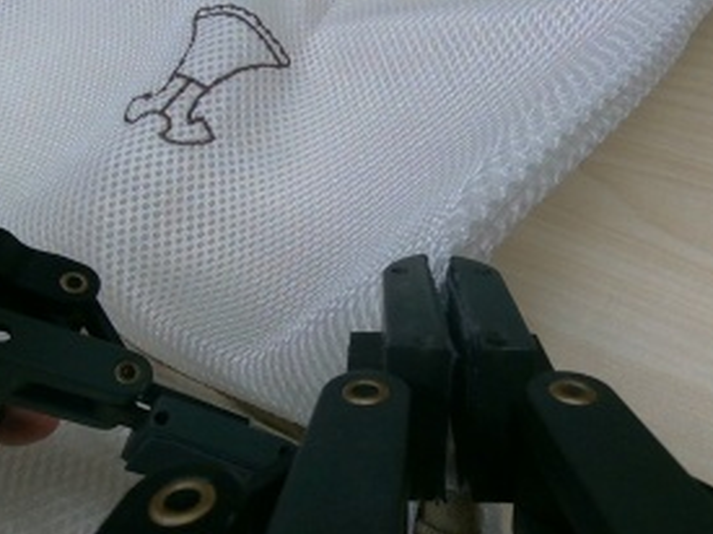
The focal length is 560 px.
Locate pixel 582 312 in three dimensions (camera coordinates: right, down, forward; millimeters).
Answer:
(78, 16, 191)

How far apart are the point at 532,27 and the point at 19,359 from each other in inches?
8.25

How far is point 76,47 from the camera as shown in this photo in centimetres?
29.6

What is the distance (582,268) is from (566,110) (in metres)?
0.06

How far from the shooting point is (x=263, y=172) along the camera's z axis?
22.3 centimetres

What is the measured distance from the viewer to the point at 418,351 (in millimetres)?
78

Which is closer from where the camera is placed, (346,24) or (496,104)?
(496,104)

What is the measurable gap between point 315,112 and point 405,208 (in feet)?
0.21

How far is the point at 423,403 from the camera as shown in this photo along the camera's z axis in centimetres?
7.9

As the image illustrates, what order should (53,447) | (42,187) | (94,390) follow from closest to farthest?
(94,390) → (53,447) → (42,187)

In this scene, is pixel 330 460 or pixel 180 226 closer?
pixel 330 460

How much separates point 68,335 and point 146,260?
0.289ft

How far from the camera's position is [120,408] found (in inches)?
4.04

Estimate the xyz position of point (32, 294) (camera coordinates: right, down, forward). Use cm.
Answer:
(-7.7, 0.6, 13.7)

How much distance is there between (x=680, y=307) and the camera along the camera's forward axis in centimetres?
18.5

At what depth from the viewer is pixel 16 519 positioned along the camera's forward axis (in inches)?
6.95

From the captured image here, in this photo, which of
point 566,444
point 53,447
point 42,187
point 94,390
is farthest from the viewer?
point 42,187

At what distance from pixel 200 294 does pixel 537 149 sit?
0.409 ft

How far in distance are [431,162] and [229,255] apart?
8.4 centimetres

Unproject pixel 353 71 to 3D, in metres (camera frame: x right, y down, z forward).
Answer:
(-0.001, -0.086, 0.248)

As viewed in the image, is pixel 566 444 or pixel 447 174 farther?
pixel 447 174

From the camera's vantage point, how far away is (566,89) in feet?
0.60

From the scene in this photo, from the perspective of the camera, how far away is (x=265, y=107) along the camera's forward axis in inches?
9.37
